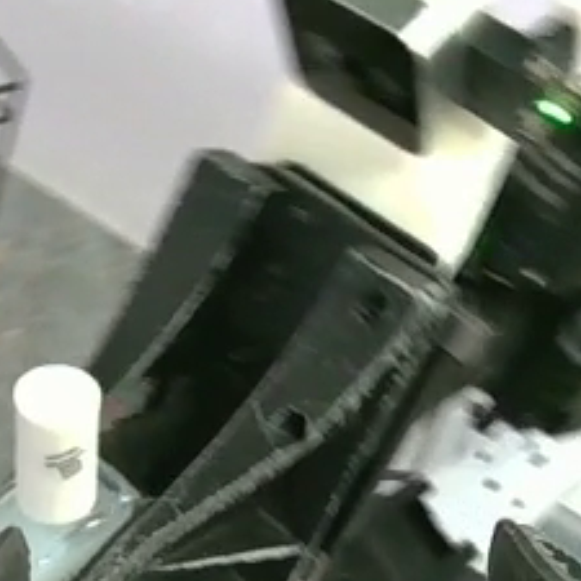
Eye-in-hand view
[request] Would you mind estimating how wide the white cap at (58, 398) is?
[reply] 1.5 cm
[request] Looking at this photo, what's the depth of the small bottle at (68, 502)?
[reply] 20.0 cm
